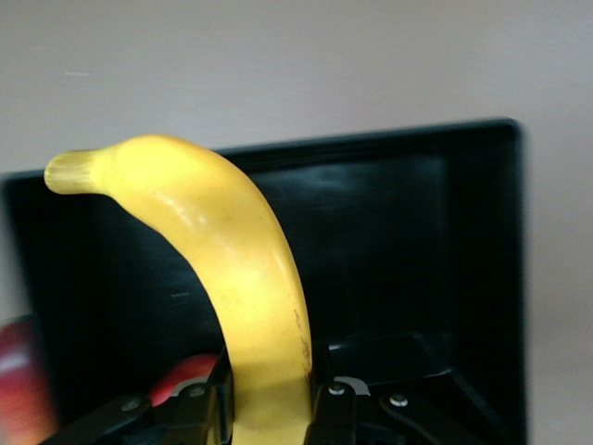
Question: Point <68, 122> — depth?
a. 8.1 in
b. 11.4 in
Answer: b. 11.4 in

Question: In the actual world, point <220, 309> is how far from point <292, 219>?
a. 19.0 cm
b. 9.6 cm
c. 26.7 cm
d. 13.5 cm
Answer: a. 19.0 cm

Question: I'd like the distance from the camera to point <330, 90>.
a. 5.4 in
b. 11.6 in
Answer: b. 11.6 in

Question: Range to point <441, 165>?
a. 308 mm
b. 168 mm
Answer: a. 308 mm

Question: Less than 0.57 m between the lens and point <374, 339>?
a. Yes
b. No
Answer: a. Yes

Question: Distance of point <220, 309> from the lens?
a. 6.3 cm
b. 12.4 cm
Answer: b. 12.4 cm

